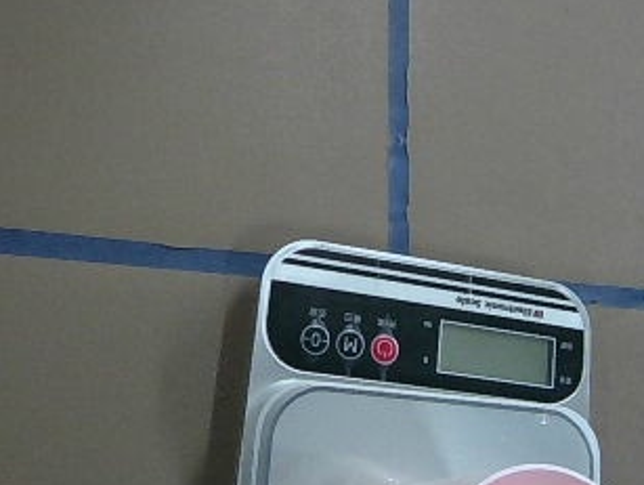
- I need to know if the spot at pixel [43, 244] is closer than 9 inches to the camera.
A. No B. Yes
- A
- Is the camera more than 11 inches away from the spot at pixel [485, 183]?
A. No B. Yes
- B
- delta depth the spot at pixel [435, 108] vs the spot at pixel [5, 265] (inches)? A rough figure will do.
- 3 inches.
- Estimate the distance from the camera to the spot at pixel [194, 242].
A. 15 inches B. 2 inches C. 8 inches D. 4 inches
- A
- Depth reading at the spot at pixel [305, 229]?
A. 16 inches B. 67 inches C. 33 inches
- A
